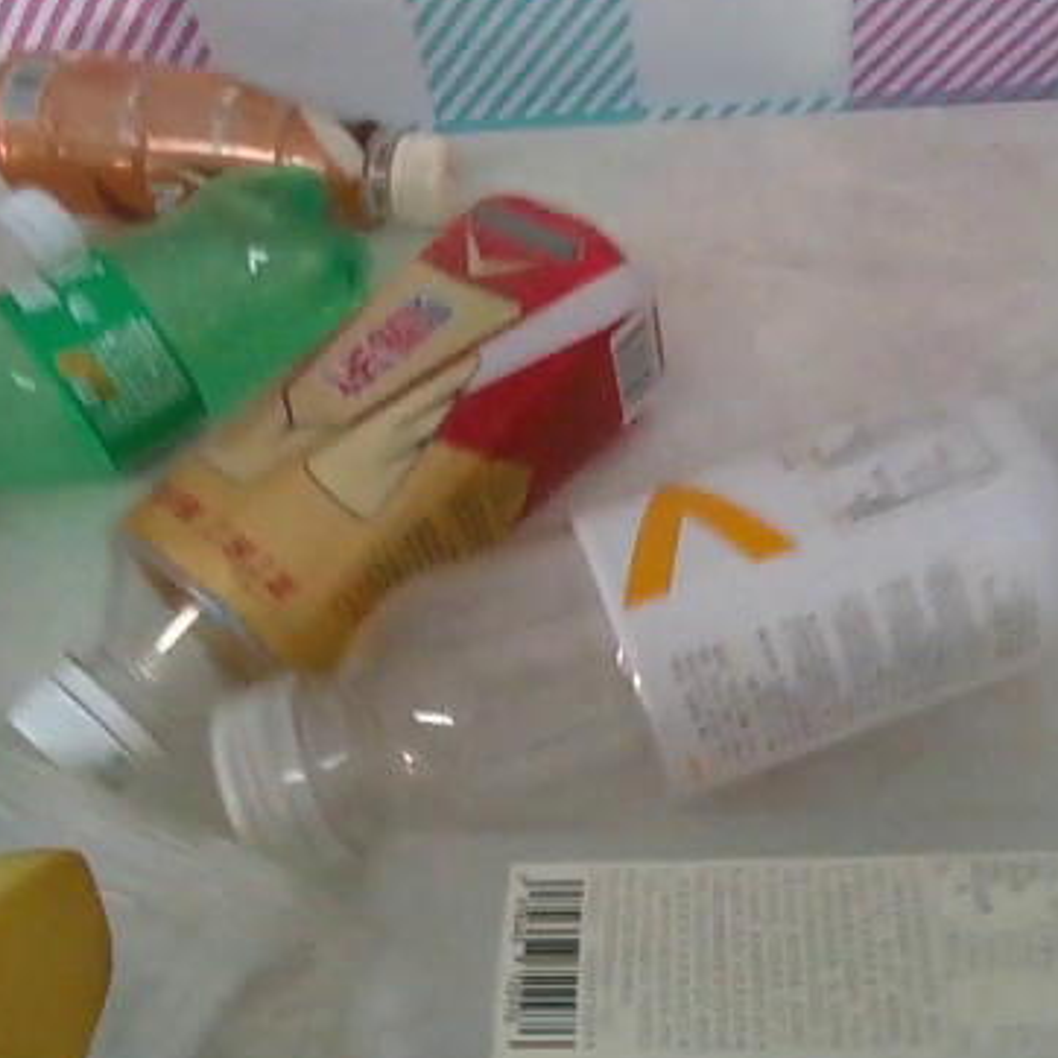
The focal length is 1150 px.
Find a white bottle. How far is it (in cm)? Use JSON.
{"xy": [729, 623], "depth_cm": 22.7}
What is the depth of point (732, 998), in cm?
18.3
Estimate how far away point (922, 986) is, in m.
0.182
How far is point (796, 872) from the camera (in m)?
0.196
